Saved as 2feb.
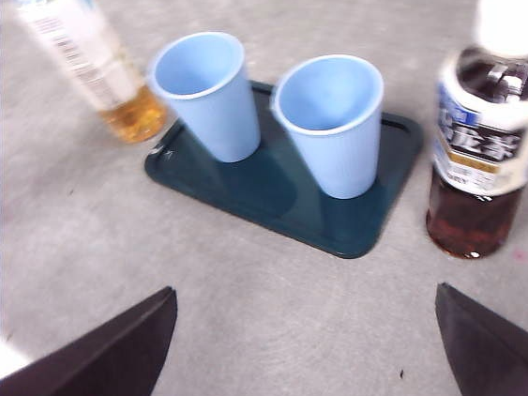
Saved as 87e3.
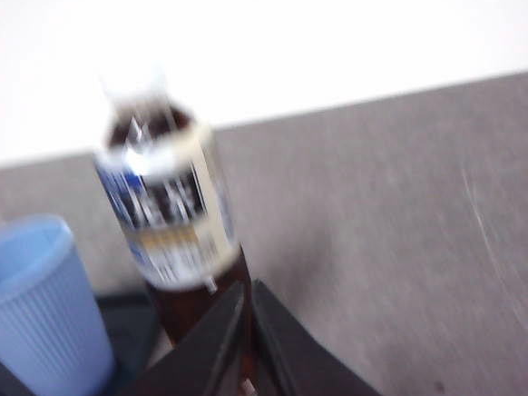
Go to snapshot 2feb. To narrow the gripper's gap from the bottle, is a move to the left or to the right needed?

right

